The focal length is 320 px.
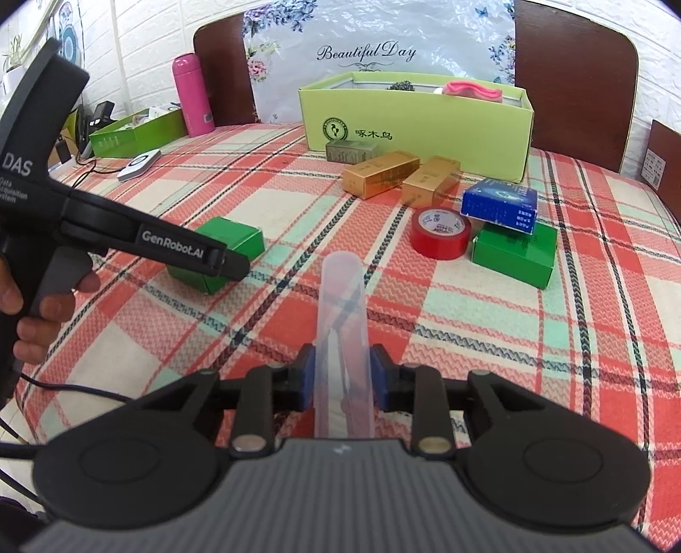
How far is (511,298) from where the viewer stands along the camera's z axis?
0.188 metres

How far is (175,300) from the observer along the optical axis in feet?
0.676

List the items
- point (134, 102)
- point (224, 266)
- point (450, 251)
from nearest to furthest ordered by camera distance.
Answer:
point (224, 266), point (450, 251), point (134, 102)

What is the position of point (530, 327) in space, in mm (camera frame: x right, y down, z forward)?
(116, 32, 169)

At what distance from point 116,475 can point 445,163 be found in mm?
327

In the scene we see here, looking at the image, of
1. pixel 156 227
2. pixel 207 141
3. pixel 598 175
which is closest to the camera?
pixel 156 227

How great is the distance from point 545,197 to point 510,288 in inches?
6.59

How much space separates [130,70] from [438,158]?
0.940m

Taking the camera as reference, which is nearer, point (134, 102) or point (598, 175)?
point (598, 175)

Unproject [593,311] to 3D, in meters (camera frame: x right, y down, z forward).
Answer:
(0.177, 0.024, 0.169)

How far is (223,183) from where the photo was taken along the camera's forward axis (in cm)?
35.8

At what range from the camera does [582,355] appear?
14.7cm

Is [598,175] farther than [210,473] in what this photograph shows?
Yes

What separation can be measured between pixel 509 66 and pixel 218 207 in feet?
1.463

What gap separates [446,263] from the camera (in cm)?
21.8

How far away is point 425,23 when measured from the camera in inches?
13.75

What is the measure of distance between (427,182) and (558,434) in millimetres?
243

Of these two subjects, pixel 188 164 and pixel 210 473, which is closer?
pixel 210 473

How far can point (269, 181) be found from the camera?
344 mm

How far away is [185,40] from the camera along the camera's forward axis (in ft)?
1.715

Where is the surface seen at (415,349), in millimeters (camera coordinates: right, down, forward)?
(40, 40, 167)

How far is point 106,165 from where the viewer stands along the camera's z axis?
543 millimetres

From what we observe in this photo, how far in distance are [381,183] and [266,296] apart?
6.26 inches
